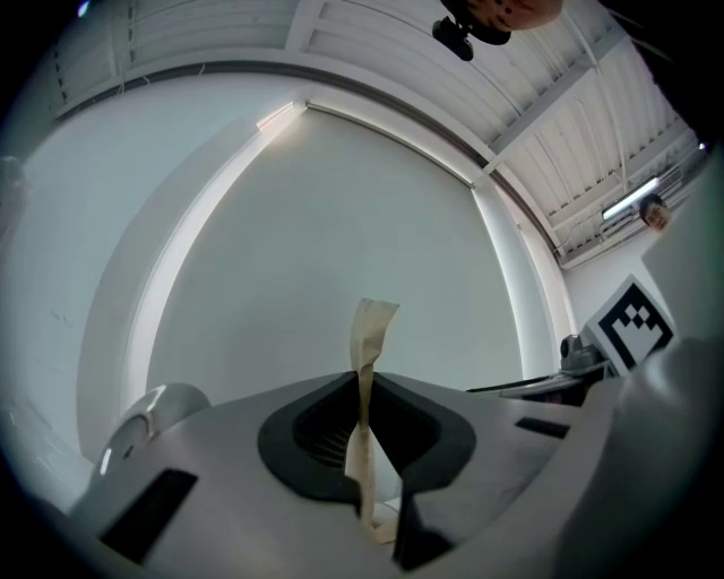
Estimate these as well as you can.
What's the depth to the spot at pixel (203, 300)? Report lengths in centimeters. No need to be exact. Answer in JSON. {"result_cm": 30}
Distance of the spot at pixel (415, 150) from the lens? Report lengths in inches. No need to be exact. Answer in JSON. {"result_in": 45}
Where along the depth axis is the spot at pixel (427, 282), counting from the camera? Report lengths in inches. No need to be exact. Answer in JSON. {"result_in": 24}
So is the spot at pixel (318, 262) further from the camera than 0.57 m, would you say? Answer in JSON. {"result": false}
